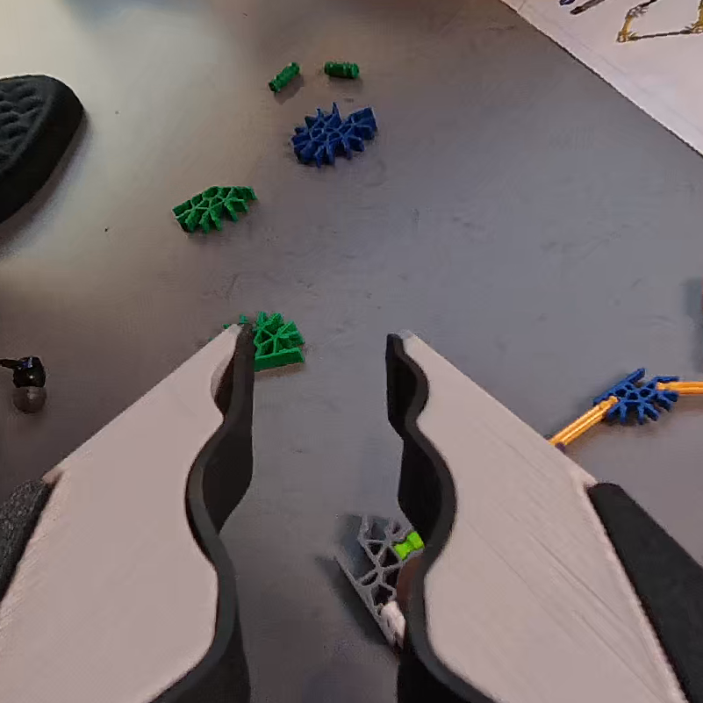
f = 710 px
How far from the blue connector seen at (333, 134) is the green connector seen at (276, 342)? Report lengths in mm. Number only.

116

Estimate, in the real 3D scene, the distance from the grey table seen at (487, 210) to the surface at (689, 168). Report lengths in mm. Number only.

68

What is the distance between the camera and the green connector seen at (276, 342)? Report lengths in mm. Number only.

249

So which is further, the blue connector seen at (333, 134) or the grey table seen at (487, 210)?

blue connector

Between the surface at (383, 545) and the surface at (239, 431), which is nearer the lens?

surface at (239, 431)

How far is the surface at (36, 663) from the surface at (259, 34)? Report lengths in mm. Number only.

399

